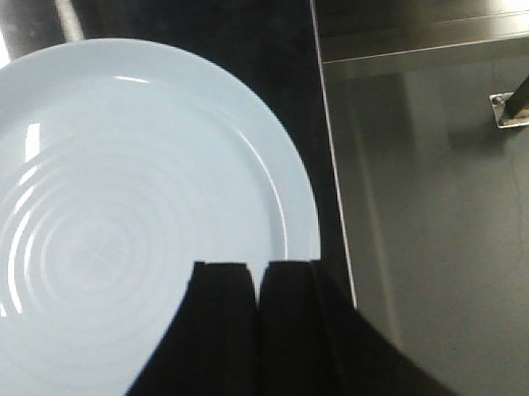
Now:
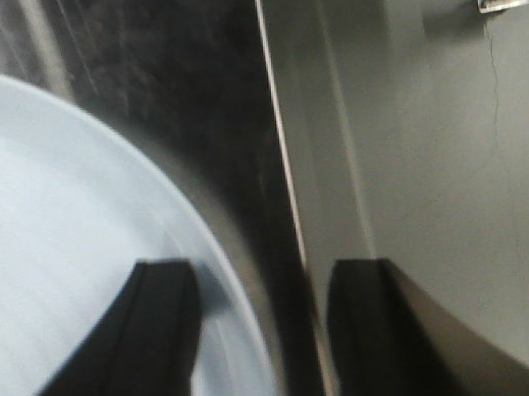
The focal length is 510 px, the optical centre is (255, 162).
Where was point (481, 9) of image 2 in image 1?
[500, 126]
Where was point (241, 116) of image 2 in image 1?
[302, 88]
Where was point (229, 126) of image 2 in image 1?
[295, 94]
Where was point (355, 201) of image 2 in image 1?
[384, 298]
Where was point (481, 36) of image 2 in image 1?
[502, 152]
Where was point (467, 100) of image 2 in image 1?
[491, 209]
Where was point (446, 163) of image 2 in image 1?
[474, 267]
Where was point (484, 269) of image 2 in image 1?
[516, 379]
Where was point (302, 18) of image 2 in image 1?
[337, 129]
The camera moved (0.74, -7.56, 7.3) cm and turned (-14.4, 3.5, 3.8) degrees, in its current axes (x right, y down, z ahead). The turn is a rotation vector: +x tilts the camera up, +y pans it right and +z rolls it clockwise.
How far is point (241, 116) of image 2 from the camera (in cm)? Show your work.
Same point in image 1: (302, 88)
Lens distortion: small
With the camera's turn undone = (302, 88) rotated by (14.4, -3.5, -3.8) degrees = (263, -52)
Disparity in y = -52 − 116 = -168 px
Pixels from centre = -52 − 162 = -214 px
Depth = (focal length × move down − pixels from centre × move ahead) / disparity = (510 × (-7.56) − (-214) × 7.3) / (-168) = (-3855.6 − (-1562.2)) / (-168) = -2293.4 / (-168) = 13.7 cm
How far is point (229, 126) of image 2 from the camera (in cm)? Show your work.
Same point in image 1: (295, 94)
Lens distortion: small
With the camera's turn undone = (295, 94) rotated by (14.4, -3.5, -3.8) degrees = (256, -45)
Disparity in y = -45 − 126 = -171 px
Pixels from centre = -45 − 162 = -207 px
Depth = (focal length × move down − pixels from centre × move ahead) / disparity = (510 × (-7.56) − (-207) × 7.3) / (-171) = (-3855.6 − (-1511.1)) / (-171) = -2344.5 / (-171) = 13.7 cm
